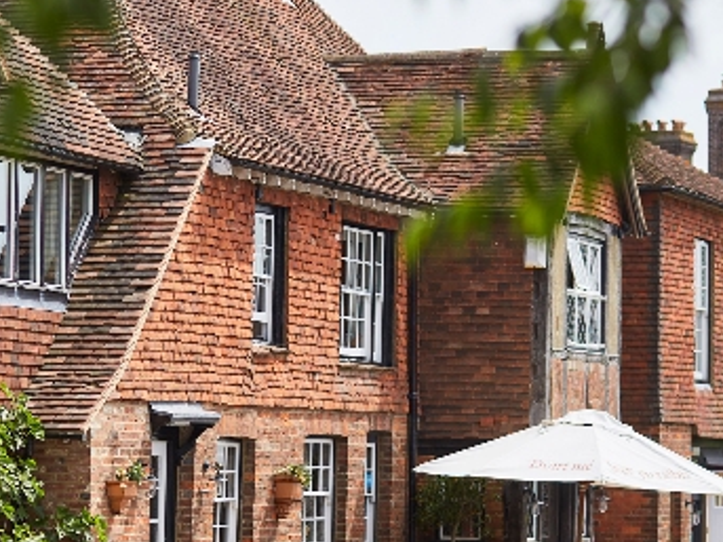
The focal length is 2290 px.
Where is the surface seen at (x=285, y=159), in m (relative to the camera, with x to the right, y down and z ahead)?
(-0.83, -1.22, 24.99)

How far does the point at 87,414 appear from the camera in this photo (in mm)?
20879

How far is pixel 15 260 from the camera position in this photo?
21.6 m

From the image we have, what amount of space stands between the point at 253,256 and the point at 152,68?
7.51ft

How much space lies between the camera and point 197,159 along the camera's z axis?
2306 centimetres

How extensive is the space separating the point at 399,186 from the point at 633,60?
79.9 feet

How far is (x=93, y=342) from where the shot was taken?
2181cm

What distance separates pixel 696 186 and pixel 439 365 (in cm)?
736

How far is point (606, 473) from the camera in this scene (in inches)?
940

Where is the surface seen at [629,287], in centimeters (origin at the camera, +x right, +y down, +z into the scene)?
(385, 24, 3298)

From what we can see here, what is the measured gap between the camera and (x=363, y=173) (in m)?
27.0

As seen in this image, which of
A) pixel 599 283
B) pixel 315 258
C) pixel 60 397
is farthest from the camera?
pixel 599 283

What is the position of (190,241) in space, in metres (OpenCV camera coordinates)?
(-1.72, -0.30, 23.07)

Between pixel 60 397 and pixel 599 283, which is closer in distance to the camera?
pixel 60 397

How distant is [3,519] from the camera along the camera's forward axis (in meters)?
20.5

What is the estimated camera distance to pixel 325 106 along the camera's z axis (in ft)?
95.8

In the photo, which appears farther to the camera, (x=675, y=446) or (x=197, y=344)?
(x=675, y=446)

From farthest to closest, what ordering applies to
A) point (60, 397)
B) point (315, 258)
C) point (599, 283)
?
point (599, 283) > point (315, 258) > point (60, 397)

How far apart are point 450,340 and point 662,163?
7.09 metres

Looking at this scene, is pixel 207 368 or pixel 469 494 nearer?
pixel 207 368

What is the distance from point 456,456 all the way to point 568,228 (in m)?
5.33

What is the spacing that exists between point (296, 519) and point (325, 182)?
374 cm

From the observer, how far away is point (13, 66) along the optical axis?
3494mm
